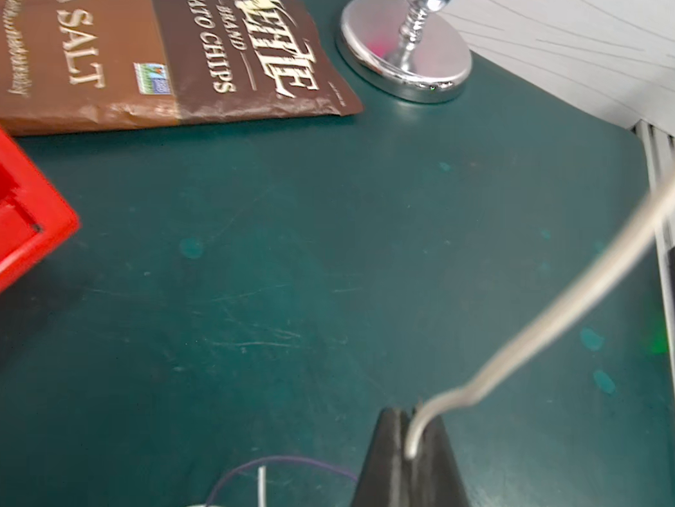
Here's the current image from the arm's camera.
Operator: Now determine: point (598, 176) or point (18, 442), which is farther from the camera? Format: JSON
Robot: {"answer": "point (598, 176)"}
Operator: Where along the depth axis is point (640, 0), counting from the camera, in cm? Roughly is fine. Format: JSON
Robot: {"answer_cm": 40}
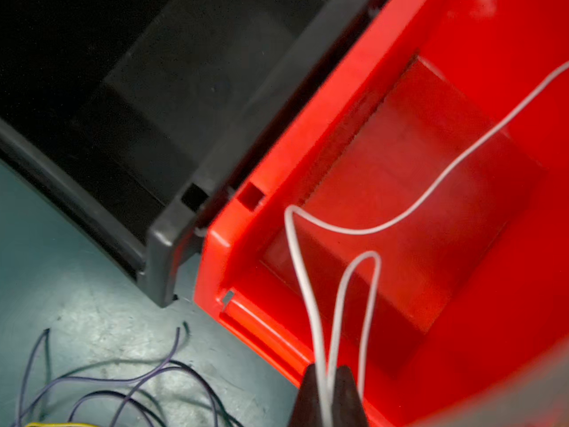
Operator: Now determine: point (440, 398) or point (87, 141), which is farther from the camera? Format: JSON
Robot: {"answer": "point (87, 141)"}
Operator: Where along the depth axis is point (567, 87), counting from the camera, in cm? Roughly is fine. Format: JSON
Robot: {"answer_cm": 12}
